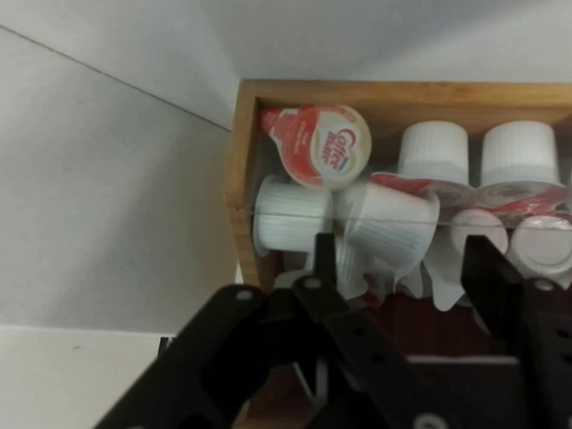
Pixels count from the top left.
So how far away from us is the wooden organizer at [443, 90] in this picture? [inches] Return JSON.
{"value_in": 6.0}
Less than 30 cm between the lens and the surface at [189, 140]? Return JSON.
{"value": true}
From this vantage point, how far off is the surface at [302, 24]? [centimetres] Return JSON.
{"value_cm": 14.1}
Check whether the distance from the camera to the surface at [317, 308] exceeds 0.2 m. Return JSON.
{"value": false}
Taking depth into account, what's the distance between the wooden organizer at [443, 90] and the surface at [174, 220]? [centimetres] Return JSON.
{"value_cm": 12.1}
